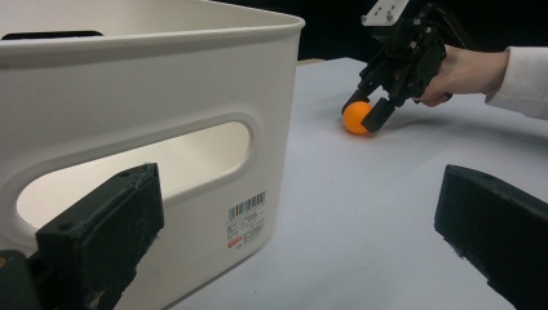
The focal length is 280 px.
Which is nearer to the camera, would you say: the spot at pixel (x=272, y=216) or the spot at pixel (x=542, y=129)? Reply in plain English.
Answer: It's the spot at pixel (x=272, y=216).
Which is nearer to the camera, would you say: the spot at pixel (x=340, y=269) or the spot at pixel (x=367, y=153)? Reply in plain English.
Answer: It's the spot at pixel (x=340, y=269).
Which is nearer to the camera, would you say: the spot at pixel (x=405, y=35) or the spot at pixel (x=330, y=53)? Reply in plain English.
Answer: It's the spot at pixel (x=405, y=35).
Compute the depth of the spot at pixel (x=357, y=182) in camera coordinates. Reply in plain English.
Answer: It's roughly 11.4 in from the lens.
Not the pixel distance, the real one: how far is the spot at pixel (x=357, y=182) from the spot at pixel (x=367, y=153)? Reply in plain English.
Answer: Around 2.6 in, point to point.
